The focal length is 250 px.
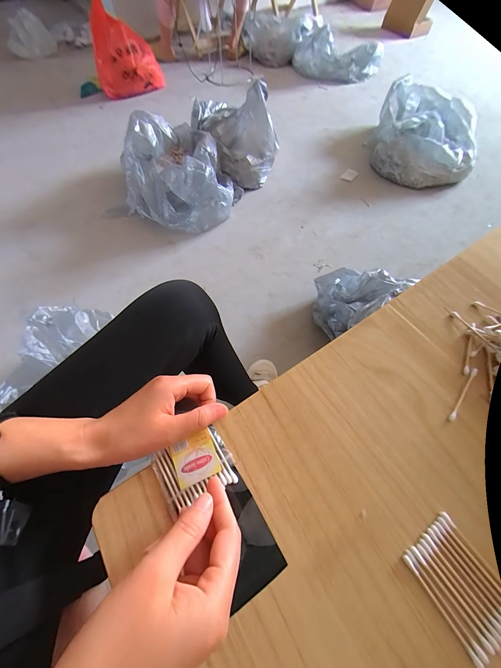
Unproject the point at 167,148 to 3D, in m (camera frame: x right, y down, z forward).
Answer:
(-0.403, -0.896, 1.207)

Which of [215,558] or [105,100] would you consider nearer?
[215,558]

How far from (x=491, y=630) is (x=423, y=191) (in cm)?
146.9

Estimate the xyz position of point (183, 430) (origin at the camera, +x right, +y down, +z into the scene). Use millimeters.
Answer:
(-61, 88, 227)

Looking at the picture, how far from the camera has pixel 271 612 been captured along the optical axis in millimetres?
191

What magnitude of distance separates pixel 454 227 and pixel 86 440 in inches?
56.49

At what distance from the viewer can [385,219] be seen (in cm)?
110.9

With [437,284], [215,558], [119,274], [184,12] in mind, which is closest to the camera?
[215,558]

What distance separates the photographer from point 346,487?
22.7 cm

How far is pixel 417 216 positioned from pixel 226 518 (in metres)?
1.34

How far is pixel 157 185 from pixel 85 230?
409 millimetres

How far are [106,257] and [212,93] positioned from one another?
4.656 ft

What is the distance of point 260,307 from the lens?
3.042 feet

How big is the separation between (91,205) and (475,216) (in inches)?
69.58

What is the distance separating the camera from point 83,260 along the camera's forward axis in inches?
42.77

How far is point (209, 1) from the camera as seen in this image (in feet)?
4.52

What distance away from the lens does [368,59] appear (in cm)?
146.1

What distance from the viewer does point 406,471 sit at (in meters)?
0.23

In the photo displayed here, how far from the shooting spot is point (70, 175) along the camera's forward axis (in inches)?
54.69

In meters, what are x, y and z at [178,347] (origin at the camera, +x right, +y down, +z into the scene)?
(-0.095, 0.017, 0.329)

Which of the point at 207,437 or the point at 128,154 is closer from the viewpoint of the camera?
the point at 207,437

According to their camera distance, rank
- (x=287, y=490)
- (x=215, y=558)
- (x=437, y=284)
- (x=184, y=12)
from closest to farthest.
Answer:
(x=215, y=558), (x=287, y=490), (x=437, y=284), (x=184, y=12)

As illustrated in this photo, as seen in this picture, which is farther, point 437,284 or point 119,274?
point 119,274
